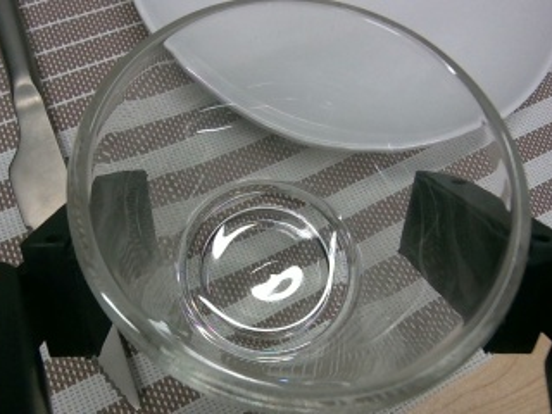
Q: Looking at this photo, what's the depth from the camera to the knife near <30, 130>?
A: Around 14.0 cm.
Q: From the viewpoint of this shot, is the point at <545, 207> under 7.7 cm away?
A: no
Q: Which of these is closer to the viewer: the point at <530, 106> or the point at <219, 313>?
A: Should be the point at <219, 313>.
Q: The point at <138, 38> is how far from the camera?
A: About 16.2 cm.
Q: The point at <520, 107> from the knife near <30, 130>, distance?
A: Looks like 21.4 cm.
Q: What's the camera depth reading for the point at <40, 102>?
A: The depth is 14.3 cm.
